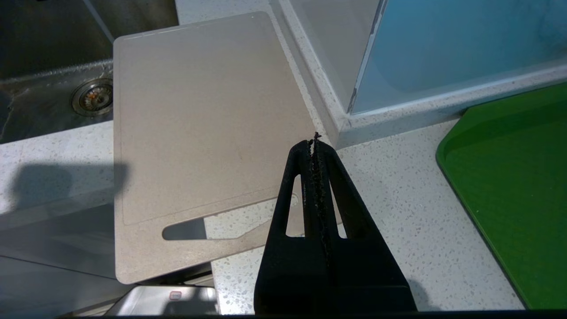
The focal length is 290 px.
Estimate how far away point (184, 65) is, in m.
0.416
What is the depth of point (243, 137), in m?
0.359
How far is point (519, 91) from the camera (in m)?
0.366
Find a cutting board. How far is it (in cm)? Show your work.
Pixel: (213, 118)
Edge pixels: (114, 161), (313, 126)
Size in the image = √((313 − 114)² + (161 − 126)²) = 202 px
True size ≈ 24.7 cm
Depth = focal length × true size / size in the image = 290 × 24.7 / 202 = 35.5 cm
